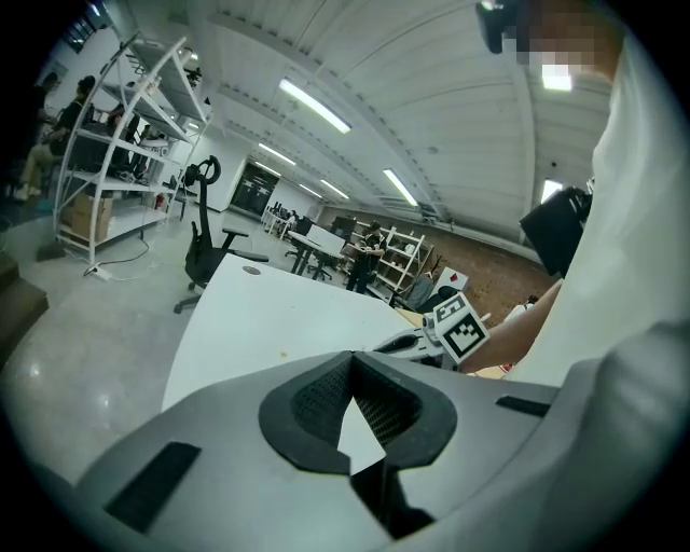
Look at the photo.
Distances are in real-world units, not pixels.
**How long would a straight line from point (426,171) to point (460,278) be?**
2.17 meters

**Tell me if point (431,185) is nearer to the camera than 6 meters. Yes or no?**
yes

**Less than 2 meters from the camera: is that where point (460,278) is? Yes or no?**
no

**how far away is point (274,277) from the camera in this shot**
0.50 meters

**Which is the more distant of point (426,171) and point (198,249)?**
point (426,171)

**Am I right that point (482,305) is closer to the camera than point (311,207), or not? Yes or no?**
yes

